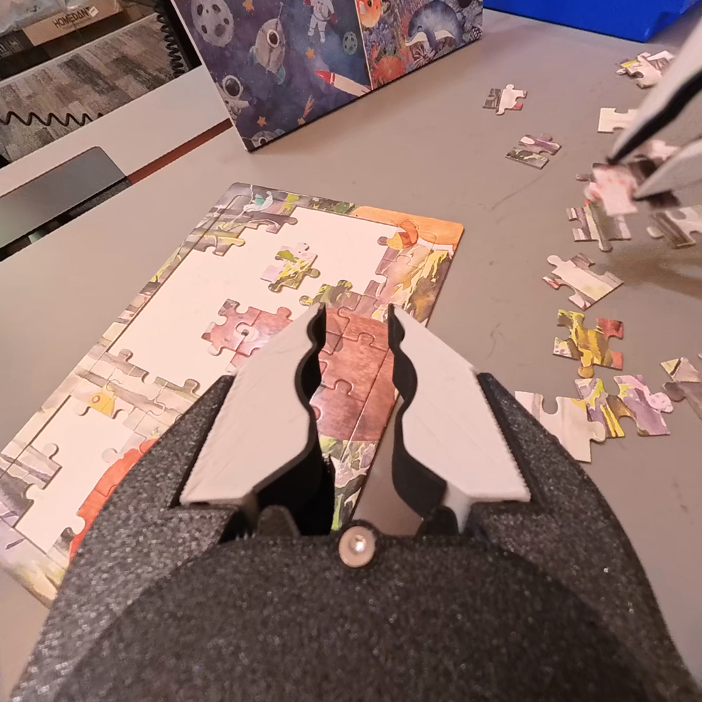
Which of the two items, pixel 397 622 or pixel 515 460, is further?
pixel 515 460

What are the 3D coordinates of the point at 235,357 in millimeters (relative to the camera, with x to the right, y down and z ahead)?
(-75, 3, 215)

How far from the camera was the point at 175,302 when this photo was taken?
0.24m

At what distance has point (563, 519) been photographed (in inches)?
2.33

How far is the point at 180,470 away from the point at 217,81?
33.9cm

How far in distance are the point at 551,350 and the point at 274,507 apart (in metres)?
0.18

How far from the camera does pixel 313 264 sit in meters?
0.24

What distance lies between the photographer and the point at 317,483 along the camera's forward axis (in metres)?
0.08

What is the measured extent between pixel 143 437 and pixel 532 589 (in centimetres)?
21.5

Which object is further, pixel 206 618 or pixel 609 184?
pixel 609 184

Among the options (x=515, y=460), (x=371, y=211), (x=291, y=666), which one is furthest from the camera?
(x=371, y=211)

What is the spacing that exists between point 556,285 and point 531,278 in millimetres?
15

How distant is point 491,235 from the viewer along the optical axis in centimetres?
22.4

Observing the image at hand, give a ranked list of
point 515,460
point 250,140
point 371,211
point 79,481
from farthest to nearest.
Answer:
1. point 250,140
2. point 371,211
3. point 79,481
4. point 515,460

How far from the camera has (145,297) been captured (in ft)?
0.82

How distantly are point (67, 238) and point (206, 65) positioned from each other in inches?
7.82

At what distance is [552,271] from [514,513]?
19.3 cm

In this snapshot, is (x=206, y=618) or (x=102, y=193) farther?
(x=102, y=193)

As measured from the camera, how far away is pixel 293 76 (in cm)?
29.4

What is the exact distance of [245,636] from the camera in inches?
1.75

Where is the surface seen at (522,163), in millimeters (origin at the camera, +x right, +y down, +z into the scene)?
(141, -154, 250)

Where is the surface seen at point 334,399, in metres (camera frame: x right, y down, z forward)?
(-0.009, 0.028, 0.190)

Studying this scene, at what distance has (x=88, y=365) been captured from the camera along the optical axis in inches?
9.12
